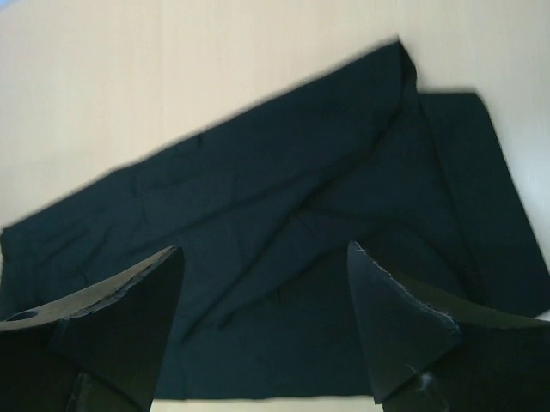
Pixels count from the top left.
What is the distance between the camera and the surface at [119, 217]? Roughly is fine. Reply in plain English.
From the lens, the surface at [119, 217] is about 0.40 m away.

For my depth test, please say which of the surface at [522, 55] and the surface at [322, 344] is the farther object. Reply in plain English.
When the surface at [522, 55] and the surface at [322, 344] are compared by camera distance, the farther is the surface at [322, 344].

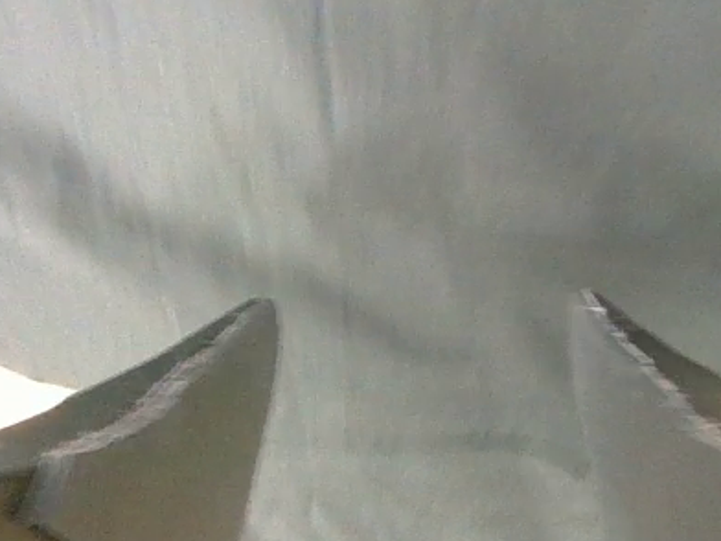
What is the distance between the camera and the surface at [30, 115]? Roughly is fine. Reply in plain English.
From the lens, the surface at [30, 115] is about 0.28 m away.

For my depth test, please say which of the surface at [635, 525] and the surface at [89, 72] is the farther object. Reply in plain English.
When the surface at [635, 525] and the surface at [89, 72] are compared by camera distance, the farther is the surface at [89, 72].

